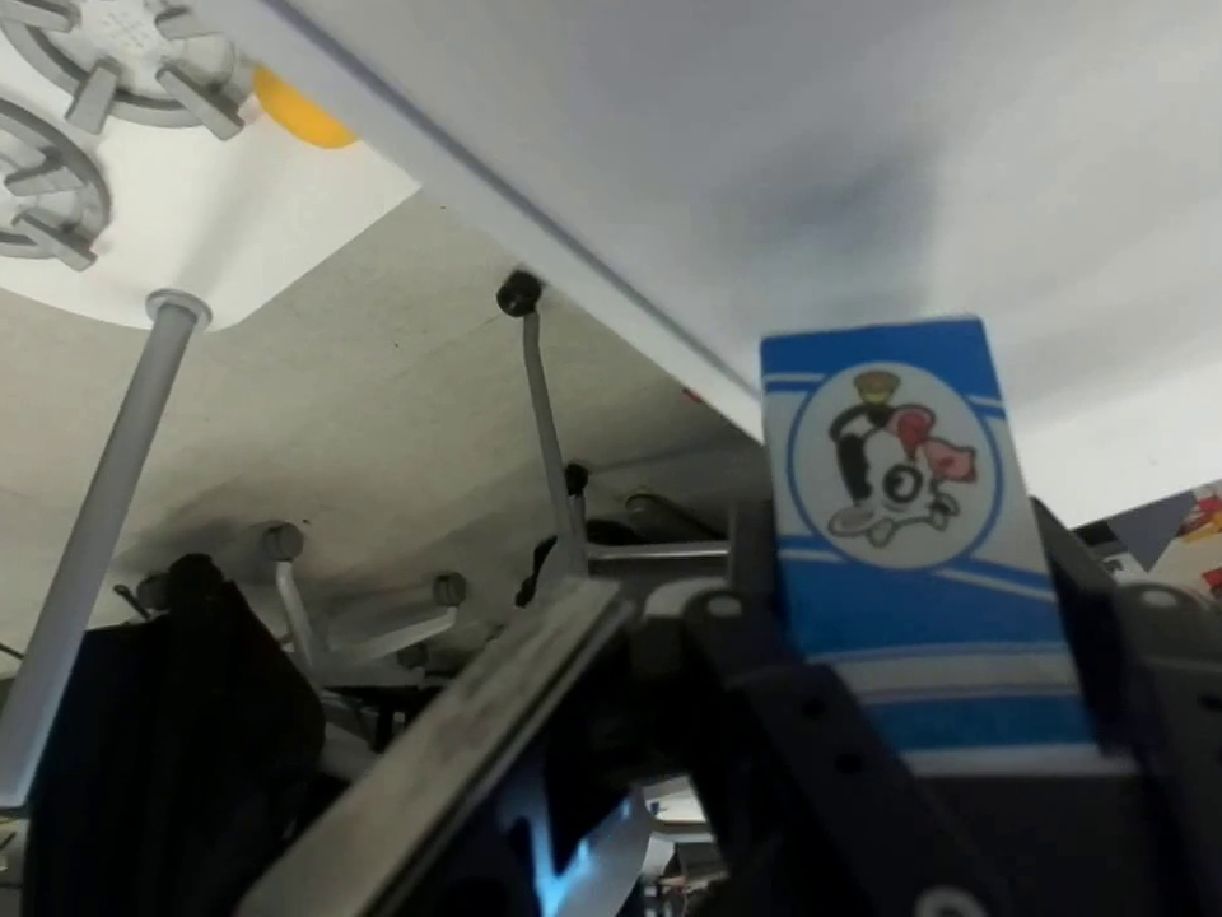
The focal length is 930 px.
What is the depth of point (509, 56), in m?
0.137
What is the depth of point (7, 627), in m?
2.068
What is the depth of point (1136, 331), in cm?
20.0
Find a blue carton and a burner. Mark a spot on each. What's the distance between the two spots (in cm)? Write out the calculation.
Blue carton: at (919, 600), depth ~ 13.2 cm
Burner: at (9, 182), depth ~ 57.1 cm
Gap across the image ~ 50.4 cm
Depth gap = 57.1 - 13.2 = 43.9 cm
Straight-line distance = sqrt(gap across the image**2 + depth gap**2) = sqrt(50.4**2 + 43.9**2) = 66.8 cm
